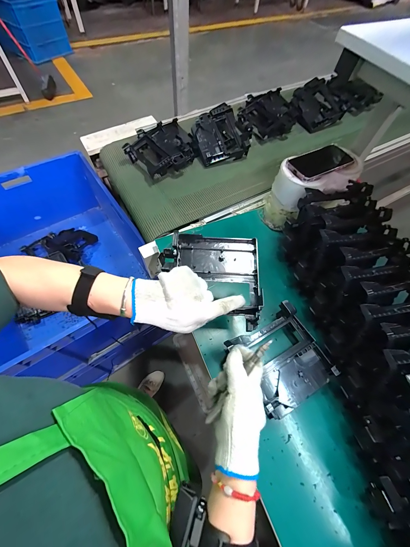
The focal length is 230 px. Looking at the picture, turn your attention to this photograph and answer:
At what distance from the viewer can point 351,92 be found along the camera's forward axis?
3.221 ft

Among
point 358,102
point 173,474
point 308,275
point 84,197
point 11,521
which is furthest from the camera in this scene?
point 84,197

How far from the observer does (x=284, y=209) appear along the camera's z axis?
609 millimetres

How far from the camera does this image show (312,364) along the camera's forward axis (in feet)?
1.473

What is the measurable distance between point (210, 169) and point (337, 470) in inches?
33.21

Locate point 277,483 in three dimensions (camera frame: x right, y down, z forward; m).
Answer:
(0.126, 0.364, 0.400)

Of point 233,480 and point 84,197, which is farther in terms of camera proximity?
point 84,197

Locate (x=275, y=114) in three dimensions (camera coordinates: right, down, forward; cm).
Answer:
(26.4, -59.4, 86.4)

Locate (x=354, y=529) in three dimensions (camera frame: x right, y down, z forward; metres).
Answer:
(0.254, 0.434, 0.392)

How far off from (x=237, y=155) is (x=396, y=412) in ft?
2.611

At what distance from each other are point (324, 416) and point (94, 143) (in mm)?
1116

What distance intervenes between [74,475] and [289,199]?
2.003 feet

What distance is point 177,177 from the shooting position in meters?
0.793

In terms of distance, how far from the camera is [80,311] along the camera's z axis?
347 mm

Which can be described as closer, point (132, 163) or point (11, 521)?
point (11, 521)

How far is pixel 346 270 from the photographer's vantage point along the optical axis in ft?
1.398

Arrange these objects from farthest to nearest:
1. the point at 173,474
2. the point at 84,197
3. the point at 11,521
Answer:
the point at 84,197 > the point at 173,474 > the point at 11,521

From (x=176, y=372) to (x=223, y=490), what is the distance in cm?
99.8

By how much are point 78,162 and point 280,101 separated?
915 mm

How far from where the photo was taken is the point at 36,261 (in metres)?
0.341

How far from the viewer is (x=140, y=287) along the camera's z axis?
342mm

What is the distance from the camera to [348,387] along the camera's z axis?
40.9cm

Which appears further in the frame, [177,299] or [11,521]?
[177,299]
